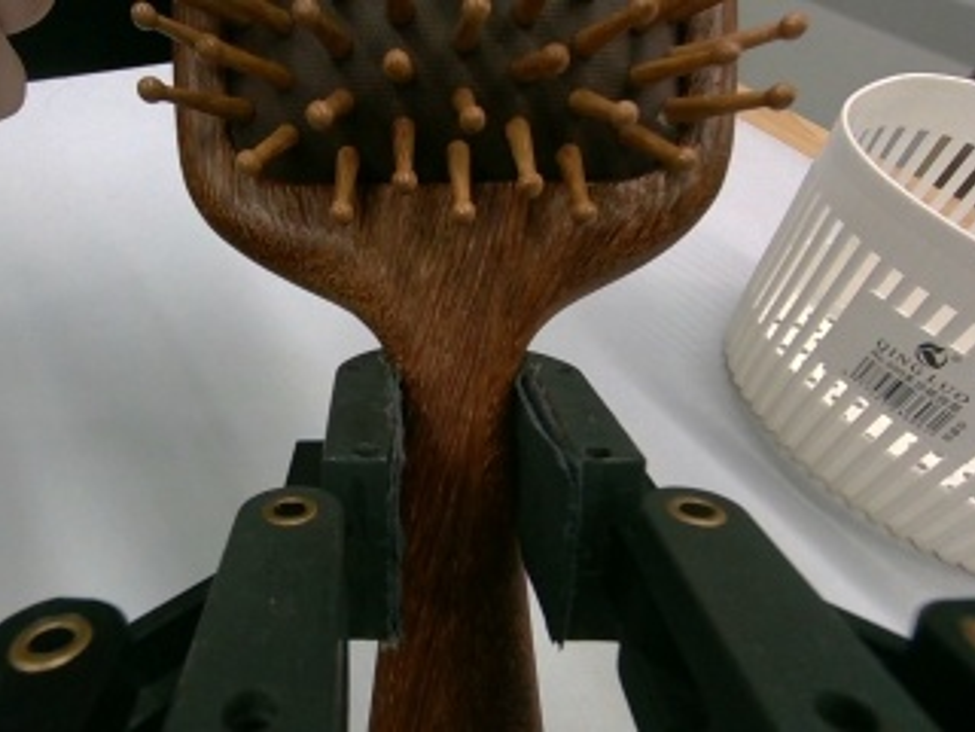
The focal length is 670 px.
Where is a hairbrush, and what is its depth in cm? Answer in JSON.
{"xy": [452, 157], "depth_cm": 7.7}
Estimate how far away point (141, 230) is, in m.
0.303
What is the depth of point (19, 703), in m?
0.050
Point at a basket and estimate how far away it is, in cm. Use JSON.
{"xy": [882, 340], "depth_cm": 19.7}
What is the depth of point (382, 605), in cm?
7.1
